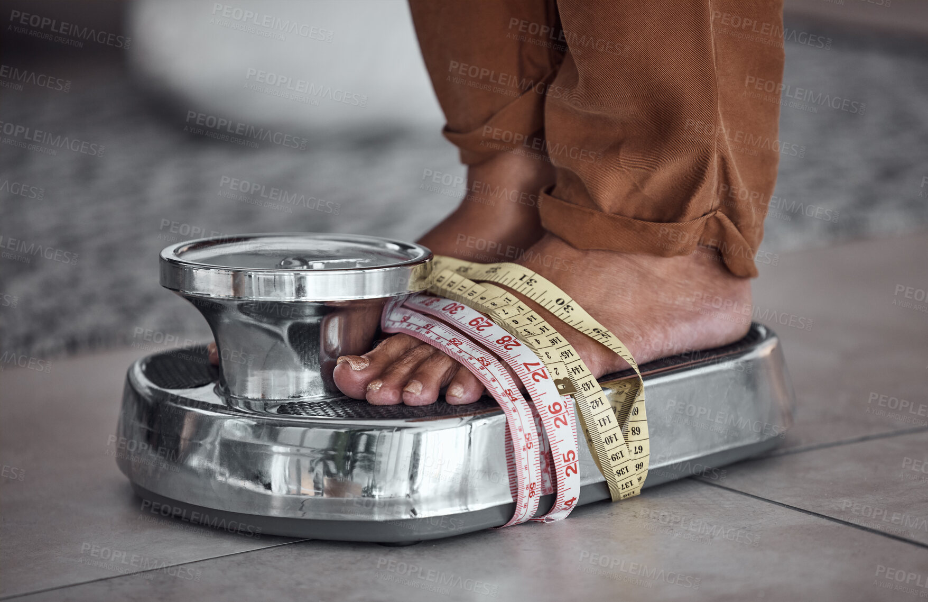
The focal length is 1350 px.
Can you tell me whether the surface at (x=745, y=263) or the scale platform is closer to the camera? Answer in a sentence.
For the surface at (x=745, y=263) versus the scale platform, closer to the camera is the scale platform.
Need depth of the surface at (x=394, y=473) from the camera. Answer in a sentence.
The surface at (x=394, y=473) lies at roughly 768 millimetres from the camera.
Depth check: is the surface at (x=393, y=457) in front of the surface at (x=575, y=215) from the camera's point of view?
yes
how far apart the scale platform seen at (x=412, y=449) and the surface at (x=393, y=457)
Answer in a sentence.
As the crow flies, the scale platform seen at (x=412, y=449) to the surface at (x=393, y=457) is 12 millimetres.
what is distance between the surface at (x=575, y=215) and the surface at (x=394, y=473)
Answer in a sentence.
Measured point to point, the surface at (x=575, y=215) and the surface at (x=394, y=473) are 236 millimetres apart.
